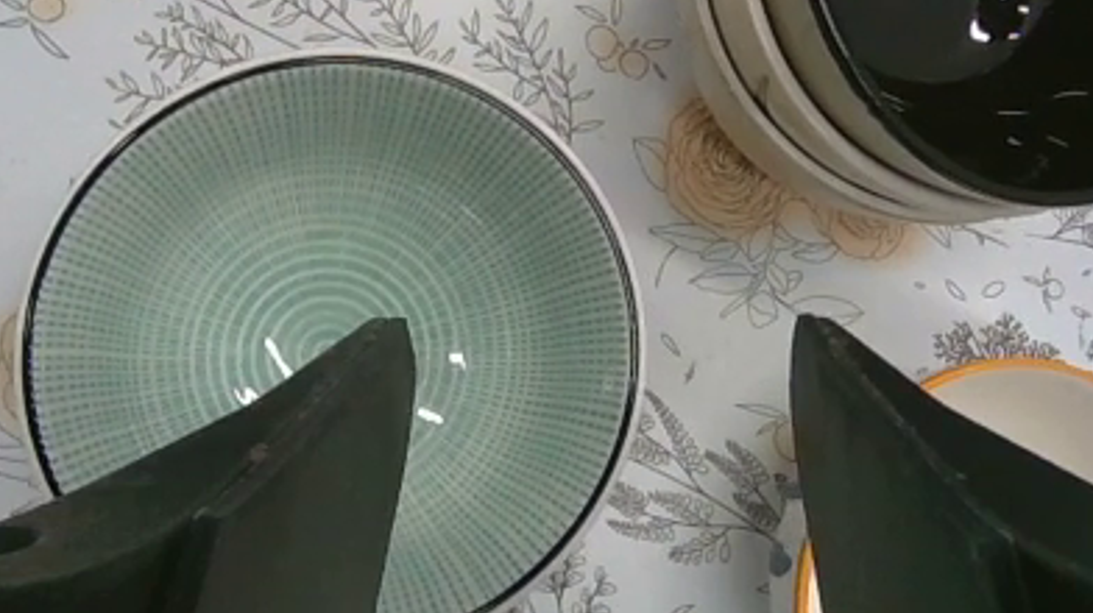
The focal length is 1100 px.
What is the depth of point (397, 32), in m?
0.287
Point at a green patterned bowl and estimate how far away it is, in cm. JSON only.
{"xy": [313, 193], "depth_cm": 24.0}
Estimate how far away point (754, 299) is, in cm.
29.7
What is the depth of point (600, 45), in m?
0.298
